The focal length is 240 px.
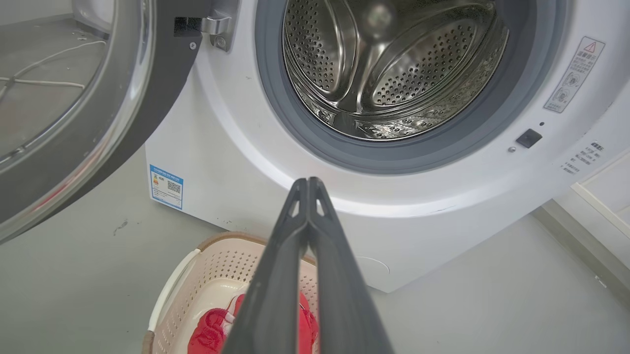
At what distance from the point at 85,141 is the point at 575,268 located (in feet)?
5.81

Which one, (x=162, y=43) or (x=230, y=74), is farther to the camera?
(x=230, y=74)

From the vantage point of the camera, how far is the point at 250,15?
0.935 ft

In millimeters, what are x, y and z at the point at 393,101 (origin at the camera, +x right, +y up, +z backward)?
(236, 200, -703)

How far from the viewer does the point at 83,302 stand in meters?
0.39

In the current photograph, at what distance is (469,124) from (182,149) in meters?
0.45

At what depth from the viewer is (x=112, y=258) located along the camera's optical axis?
45.4 cm

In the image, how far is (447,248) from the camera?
44.9cm

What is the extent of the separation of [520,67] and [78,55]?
439mm

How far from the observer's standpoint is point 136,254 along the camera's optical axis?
474 millimetres

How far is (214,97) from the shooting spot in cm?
35.1

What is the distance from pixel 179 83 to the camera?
0.27 m

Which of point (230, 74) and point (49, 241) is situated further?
point (49, 241)

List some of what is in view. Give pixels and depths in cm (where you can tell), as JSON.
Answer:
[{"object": "basket", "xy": [206, 275], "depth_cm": 45.5}, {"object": "white cable", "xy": [44, 81]}]

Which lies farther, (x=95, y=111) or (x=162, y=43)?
(x=162, y=43)

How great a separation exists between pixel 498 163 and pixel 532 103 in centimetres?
9.1

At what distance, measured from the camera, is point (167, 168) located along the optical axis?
0.46 metres

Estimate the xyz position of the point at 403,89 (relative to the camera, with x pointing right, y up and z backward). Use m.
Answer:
(0.256, 0.227, -0.679)
